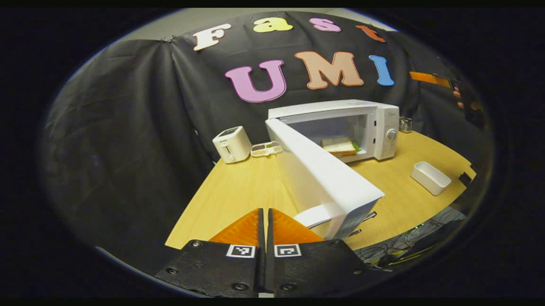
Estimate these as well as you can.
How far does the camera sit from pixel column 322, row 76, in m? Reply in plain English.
Looking through the camera, pixel column 322, row 76 is about 0.70 meters away.
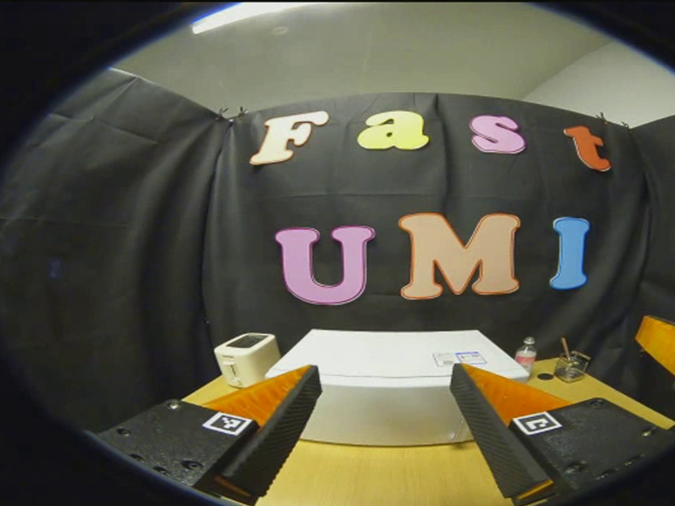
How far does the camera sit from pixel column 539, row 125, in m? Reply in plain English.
Looking through the camera, pixel column 539, row 125 is about 0.56 meters away.
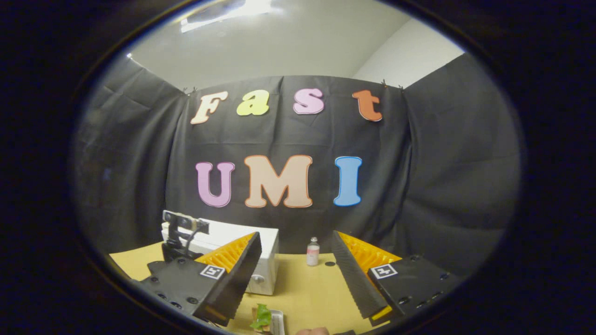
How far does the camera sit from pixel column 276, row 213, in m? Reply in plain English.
Looking through the camera, pixel column 276, row 213 is about 0.80 meters away.
